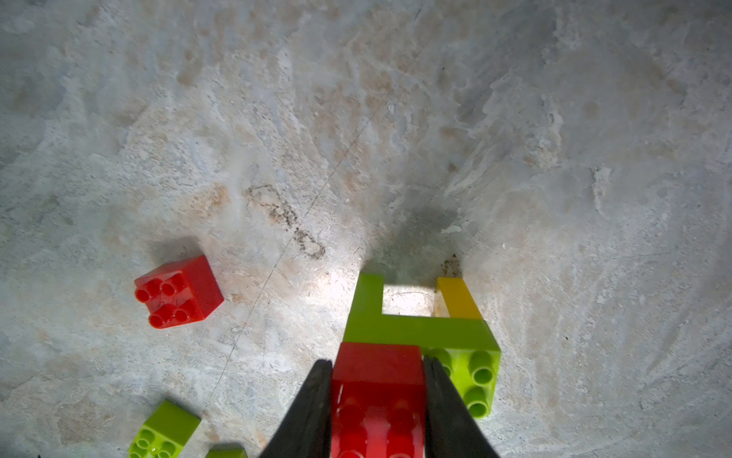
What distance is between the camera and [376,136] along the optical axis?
14.0 cm

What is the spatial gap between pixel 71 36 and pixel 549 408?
1.167ft

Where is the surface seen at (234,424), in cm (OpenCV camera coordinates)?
(-10.8, 14.4, 20.0)

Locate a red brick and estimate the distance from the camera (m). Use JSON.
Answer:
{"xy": [376, 368], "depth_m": 0.075}

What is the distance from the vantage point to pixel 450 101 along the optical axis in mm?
135

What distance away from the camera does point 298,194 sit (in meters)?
0.150

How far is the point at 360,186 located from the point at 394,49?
6.6cm

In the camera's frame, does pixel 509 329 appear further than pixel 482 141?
Yes

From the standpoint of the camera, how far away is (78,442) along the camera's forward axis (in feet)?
0.695

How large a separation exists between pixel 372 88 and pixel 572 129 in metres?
0.109

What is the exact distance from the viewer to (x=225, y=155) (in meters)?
0.145

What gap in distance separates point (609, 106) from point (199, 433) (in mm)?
344

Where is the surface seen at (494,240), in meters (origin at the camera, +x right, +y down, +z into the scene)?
(0.072, 0.008, 0.153)

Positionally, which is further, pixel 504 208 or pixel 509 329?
pixel 509 329

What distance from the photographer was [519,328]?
0.553ft

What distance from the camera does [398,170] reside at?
0.475ft

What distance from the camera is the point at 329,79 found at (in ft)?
0.438
